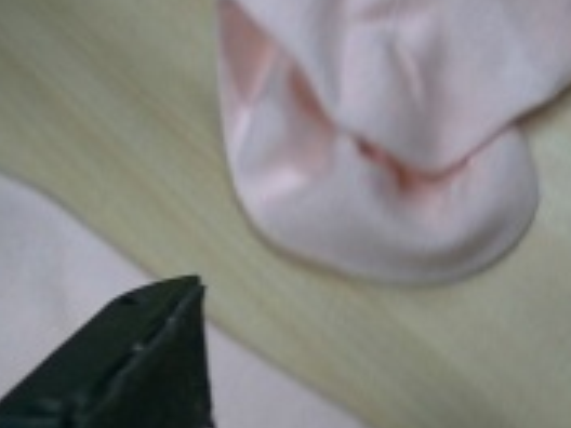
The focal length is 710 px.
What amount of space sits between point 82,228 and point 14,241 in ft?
0.061

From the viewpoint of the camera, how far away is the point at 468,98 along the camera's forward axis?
0.163 meters

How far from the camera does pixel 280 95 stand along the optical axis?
16.9cm

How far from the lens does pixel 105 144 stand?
20.0 centimetres

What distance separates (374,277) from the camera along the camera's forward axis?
0.521 ft

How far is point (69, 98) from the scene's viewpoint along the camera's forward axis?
0.210 meters

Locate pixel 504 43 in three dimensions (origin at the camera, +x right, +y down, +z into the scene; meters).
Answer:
(0.052, -0.041, 0.165)

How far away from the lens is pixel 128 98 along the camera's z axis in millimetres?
205

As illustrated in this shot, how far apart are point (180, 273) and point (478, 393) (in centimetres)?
7.7

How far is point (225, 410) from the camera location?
0.512ft

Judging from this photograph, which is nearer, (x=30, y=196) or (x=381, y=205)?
(x=381, y=205)

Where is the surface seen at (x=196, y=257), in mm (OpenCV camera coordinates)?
(-21, 11, 177)

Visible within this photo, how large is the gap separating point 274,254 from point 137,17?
8.8 centimetres

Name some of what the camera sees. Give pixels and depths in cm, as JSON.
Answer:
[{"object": "crumpled sock", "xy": [407, 92], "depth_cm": 15.5}]

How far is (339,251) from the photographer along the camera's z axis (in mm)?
158

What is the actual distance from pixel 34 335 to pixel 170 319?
10.5 cm

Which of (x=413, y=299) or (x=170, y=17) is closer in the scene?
(x=413, y=299)

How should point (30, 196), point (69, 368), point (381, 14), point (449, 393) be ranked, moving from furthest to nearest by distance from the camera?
point (30, 196) → point (381, 14) → point (449, 393) → point (69, 368)
